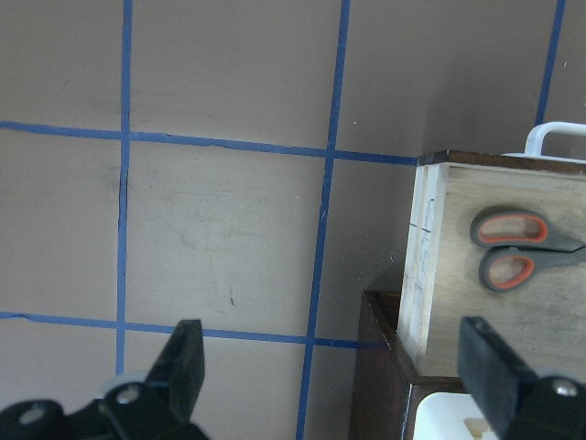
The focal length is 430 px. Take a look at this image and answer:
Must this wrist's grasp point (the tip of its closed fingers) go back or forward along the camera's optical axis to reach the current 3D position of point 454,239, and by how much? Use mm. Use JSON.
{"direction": "forward", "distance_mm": 241}

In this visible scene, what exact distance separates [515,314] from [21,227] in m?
0.555

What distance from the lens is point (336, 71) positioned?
486mm

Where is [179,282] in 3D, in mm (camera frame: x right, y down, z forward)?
(-148, 78, 527)

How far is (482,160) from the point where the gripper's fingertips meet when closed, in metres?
0.226

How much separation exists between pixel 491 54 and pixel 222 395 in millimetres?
528

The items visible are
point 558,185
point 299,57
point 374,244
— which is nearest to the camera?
point 558,185

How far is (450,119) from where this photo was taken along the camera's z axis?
49.8 cm

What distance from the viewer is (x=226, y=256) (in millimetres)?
522

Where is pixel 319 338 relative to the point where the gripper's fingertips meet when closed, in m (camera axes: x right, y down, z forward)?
(0.012, 0.113, 0.383)

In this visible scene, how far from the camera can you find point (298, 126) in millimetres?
496

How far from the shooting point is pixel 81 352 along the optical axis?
0.541 meters

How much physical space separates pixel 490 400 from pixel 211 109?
0.441 metres

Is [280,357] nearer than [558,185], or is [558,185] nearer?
[558,185]

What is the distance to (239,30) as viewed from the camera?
47.7cm

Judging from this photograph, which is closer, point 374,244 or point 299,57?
point 299,57

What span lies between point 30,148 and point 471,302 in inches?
20.06

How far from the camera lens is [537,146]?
1.169 ft

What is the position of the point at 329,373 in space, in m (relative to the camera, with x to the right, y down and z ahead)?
(0.037, 0.199, 0.550)

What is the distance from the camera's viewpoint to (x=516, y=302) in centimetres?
40.6

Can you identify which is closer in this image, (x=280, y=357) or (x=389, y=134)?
(x=389, y=134)

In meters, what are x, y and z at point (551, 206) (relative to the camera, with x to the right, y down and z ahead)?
(0.234, -0.011, 0.398)

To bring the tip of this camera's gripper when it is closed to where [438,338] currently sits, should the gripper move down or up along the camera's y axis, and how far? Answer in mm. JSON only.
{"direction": "down", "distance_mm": 75}

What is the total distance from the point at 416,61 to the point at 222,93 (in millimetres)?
223

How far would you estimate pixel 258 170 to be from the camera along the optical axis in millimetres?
505

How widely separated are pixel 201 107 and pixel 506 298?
0.379 metres

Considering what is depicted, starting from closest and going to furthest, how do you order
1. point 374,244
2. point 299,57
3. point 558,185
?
point 558,185, point 299,57, point 374,244
